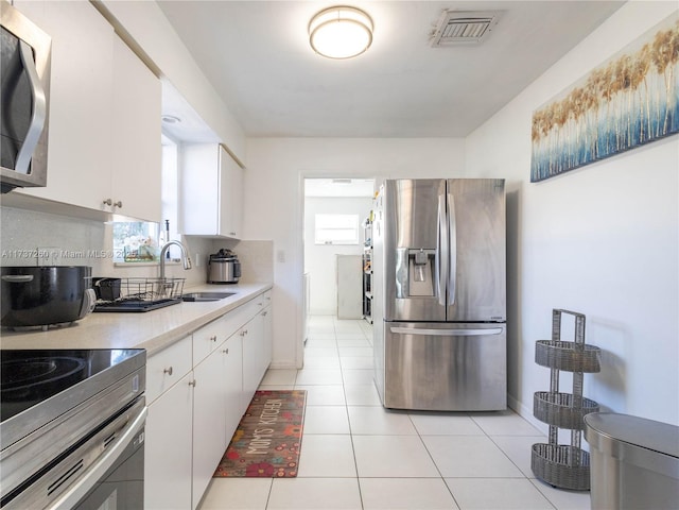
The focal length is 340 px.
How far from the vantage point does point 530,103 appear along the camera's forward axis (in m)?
2.49

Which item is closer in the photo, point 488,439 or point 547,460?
point 547,460

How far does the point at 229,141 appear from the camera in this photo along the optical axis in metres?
2.97

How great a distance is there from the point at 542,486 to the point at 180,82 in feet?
9.75

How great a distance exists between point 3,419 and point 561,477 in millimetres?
2223

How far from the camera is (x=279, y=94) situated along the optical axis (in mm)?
2635

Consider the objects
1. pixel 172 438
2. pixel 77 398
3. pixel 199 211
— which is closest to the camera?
pixel 77 398

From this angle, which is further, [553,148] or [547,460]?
[553,148]

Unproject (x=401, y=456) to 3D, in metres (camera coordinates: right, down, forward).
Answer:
(0.37, 1.20, 2.01)

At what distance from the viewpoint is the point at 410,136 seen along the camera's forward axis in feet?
11.8

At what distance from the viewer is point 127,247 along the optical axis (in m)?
2.05

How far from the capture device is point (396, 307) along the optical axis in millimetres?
2592

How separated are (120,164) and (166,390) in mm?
960

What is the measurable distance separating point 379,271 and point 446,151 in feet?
5.58

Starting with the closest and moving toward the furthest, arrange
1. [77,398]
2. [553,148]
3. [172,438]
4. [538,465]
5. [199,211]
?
[77,398] → [172,438] → [538,465] → [553,148] → [199,211]

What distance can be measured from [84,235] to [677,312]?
8.69ft

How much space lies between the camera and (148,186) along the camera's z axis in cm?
165

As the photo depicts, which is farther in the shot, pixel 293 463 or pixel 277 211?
pixel 277 211

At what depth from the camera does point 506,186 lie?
2.80 m

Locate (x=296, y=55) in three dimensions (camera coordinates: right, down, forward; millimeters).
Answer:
(-271, -1253, 2123)

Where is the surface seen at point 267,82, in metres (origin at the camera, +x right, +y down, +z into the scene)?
(-0.52, -1.26, 2.46)

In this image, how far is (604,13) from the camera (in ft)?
5.75

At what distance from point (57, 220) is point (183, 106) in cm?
107
